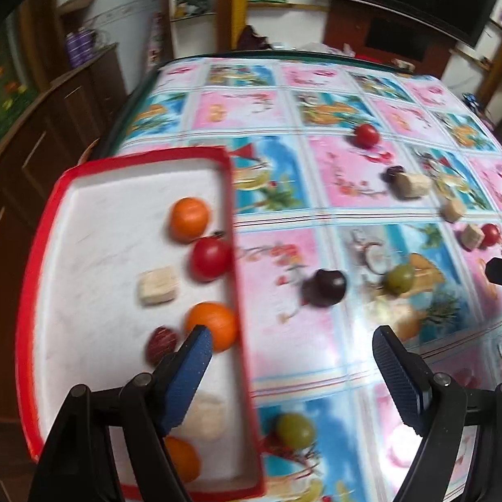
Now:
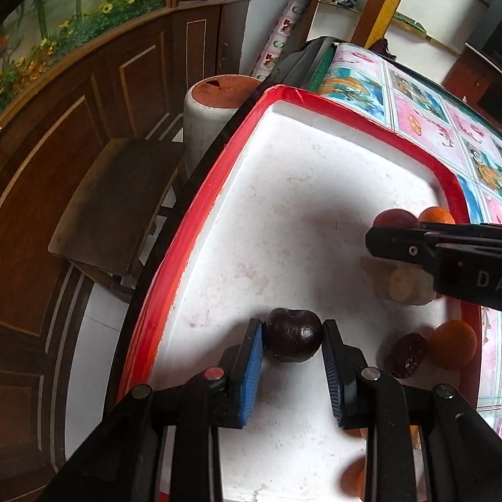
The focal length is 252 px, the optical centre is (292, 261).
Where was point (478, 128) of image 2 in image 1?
[328, 70]
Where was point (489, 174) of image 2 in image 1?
[329, 111]
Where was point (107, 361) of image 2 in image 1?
hidden
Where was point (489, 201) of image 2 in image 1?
[317, 141]
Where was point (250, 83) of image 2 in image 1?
hidden
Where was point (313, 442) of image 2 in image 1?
hidden
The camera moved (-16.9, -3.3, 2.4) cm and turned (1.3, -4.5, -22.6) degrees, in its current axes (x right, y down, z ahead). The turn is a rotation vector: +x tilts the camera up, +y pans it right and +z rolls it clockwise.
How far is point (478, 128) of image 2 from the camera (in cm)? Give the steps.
Same point in image 1: (328, 70)
Lens distortion: too large to triangulate
Estimated depth ≈ 40.5 cm
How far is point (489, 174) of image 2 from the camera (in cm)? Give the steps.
Same point in image 1: (329, 111)
Lens distortion: too large to triangulate
Estimated depth ≈ 30.8 cm
